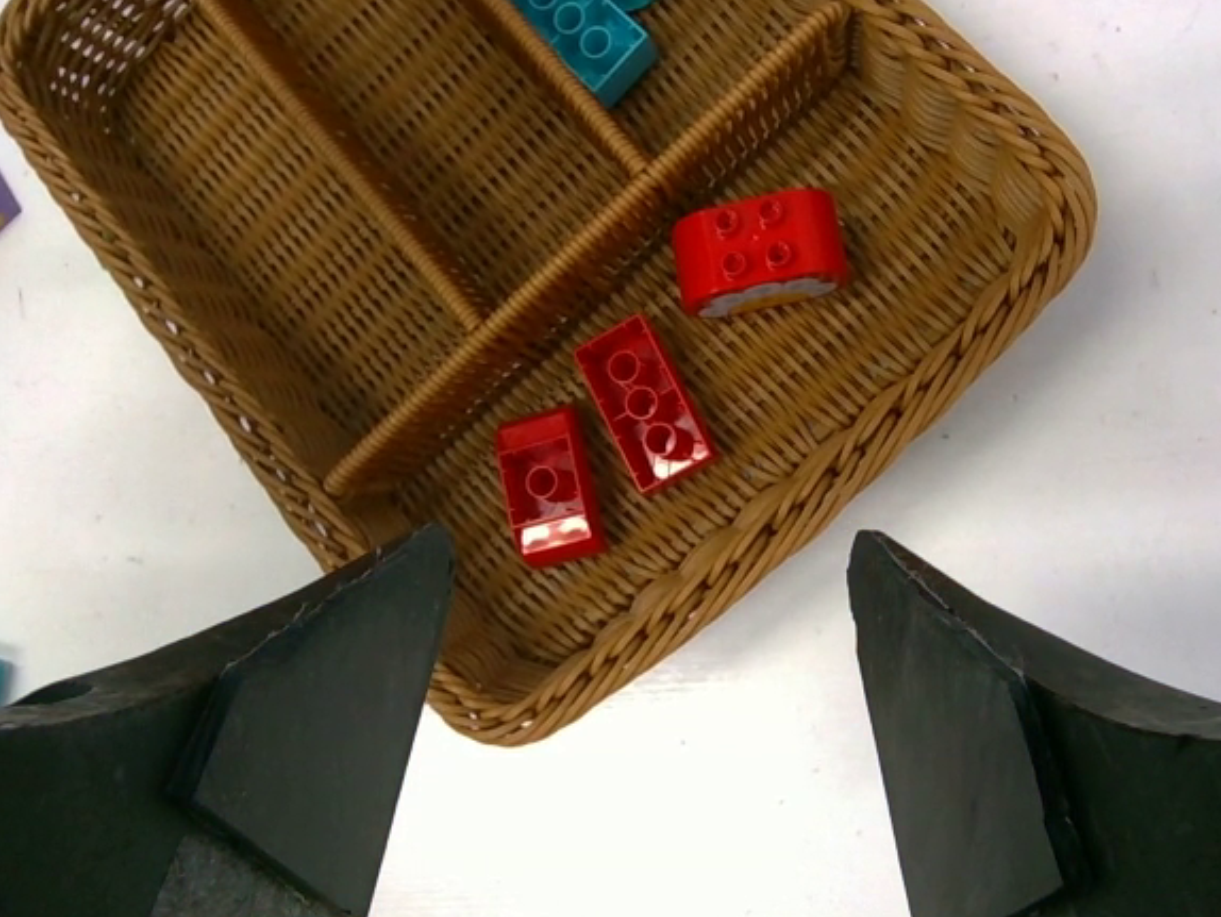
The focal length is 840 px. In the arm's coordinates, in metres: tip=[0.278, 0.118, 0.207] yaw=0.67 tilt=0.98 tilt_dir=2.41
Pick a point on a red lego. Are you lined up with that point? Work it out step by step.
Red lego: pixel (771, 249)
Spot straight below the gripper: (769, 536)
Error right in the image ~ 0.000 m
Error up in the image ~ 0.100 m
Image right, in the arm's axes = (cos(yaw), sin(yaw)) = (cos(0.67), sin(0.67)) = (0.784, 0.621)
Image up, in the arm's axes = (-sin(yaw), cos(yaw)) = (-0.621, 0.784)
Move = error right * image right + error up * image up = 0.000 * (0.784, 0.621) + 0.100 * (-0.621, 0.784) = (-0.062, 0.078) m
Target = tip + move = (0.278, 0.118) + (-0.062, 0.078) = (0.216, 0.196) m
Distance to move = sqrt((-0.062)**2 + 0.078**2) = 0.100 m
Lined up (within 0.02 m)? 0.100 >= 0.02, so no
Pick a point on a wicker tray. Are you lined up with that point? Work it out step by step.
Wicker tray: pixel (330, 141)
Spot straight below the gripper: (769, 536)
Error right in the image ~ -0.170 m
Error up in the image ~ 0.154 m
Image right, in the arm's axes = (cos(yaw), sin(yaw)) = (cos(0.67), sin(0.67)) = (0.784, 0.621)
Image up, in the arm's axes = (-sin(yaw), cos(yaw)) = (-0.621, 0.784)
Move = error right * image right + error up * image up = -0.170 * (0.784, 0.621) + 0.154 * (-0.621, 0.784) = (-0.229, 0.015) m
Target = tip + move = (0.278, 0.118) + (-0.229, 0.015) = (0.049, 0.133) m
Distance to move = sqrt((-0.229)**2 + 0.015**2) = 0.229 m
Lined up (within 0.02 m)? 0.229 >= 0.02, so no
